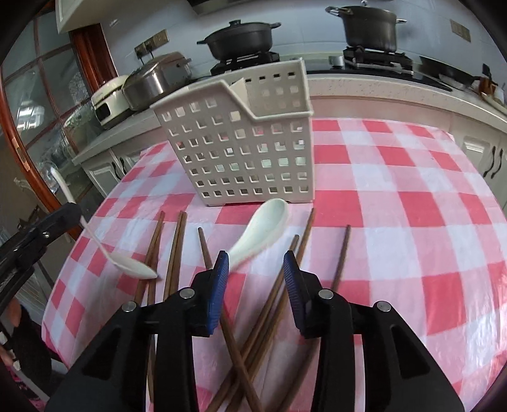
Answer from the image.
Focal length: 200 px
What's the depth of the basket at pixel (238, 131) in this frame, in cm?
17 cm

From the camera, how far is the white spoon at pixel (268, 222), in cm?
20 cm

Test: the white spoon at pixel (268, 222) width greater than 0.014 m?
Yes

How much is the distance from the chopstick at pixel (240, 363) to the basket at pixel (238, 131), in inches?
8 in

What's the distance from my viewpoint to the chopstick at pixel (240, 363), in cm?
11 cm

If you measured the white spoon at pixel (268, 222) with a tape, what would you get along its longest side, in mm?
81 mm

